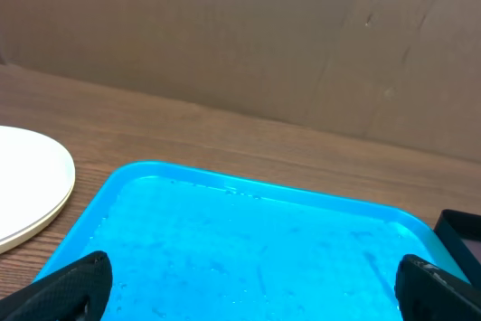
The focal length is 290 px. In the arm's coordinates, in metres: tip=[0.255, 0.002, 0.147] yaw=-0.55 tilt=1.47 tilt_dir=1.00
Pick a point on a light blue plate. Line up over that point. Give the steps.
Light blue plate: pixel (238, 251)
Spot straight below the gripper: below the picture
Error right in the picture ≈ 0.021 m
Error up in the picture ≈ 0.143 m
Picture right, in the arm's axes = (cos(yaw), sin(yaw)) = (cos(-0.55), sin(-0.55)) = (0.853, -0.523)
Picture up, in the arm's axes = (-sin(yaw), cos(yaw)) = (0.523, 0.853)
Move = error right * picture right + error up * picture up = 0.021 * (0.853, -0.523) + 0.143 * (0.523, 0.853) = (0.093, 0.111) m
Goal = tip + move = (0.255, 0.002) + (0.093, 0.111) = (0.348, 0.113) m
Length of the move = sqrt(0.093^2 + 0.111^2) = 0.145 m
Lined up already (within 0.02 m)? 0.145 >= 0.02, so no
